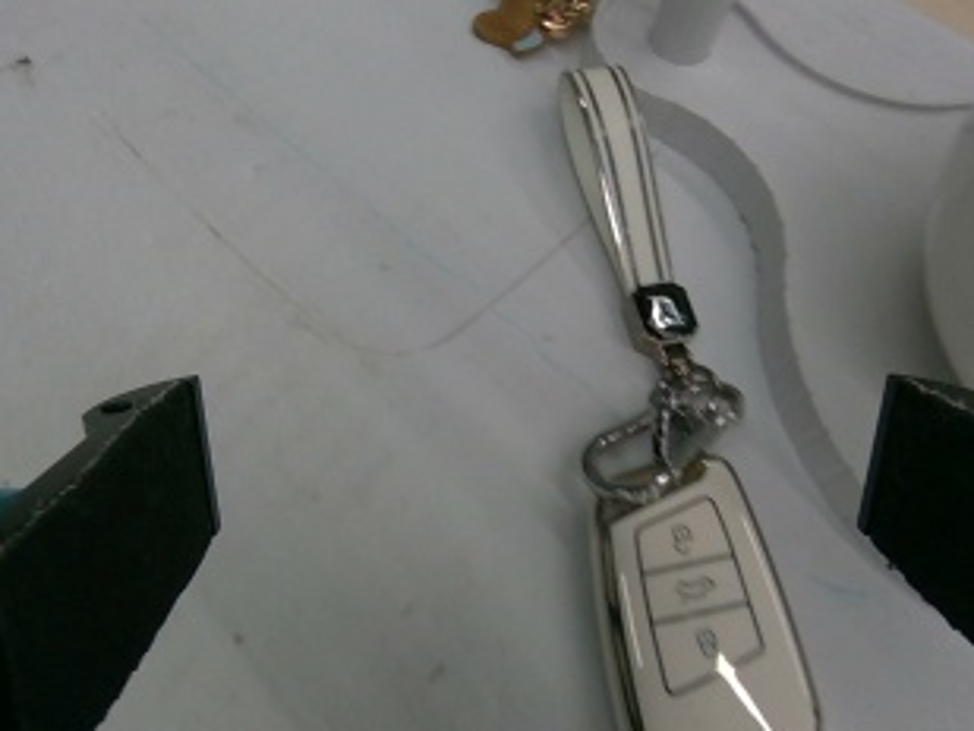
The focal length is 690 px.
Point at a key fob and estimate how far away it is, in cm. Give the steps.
Position in the image: (707, 666)
Edge pixels: (604, 641), (779, 598)
Span in the image = sqrt((779 - 604)^2 + (641 - 598)^2) = 180 px
True span ≈ 3.8 cm
Distance = focal length * true span / span in the image = 690 * 3.8 / 180 = 14.6 cm
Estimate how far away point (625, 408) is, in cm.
17.8
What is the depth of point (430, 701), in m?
0.148
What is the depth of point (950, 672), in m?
0.156
